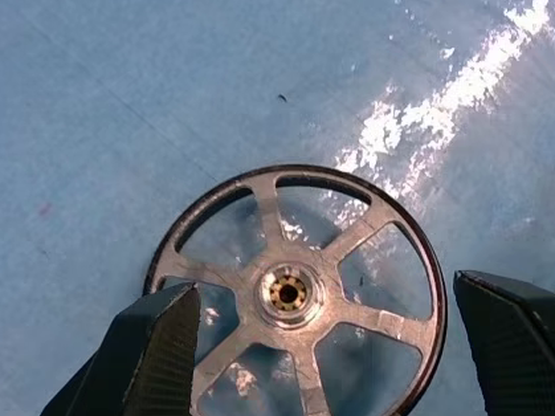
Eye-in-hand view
The offset in depth of point column 330, row 220 relative to point column 54, row 314 is one inch.
From where the picture was taken, the spoked rotor located at column 298, row 308 is about five inches away.
Point column 323, row 225 has a depth from the camera of seven inches.
The range from the camera to point column 47, row 163 is six inches.
The segment joining point column 330, row 220 and point column 269, row 394 has a length of two inches.
From the viewpoint of this photo, point column 269, row 394 is six inches away.
The z-distance from the camera to point column 322, row 265 is five inches.
From where the picture was taken, point column 387, row 69 is about seven inches away.
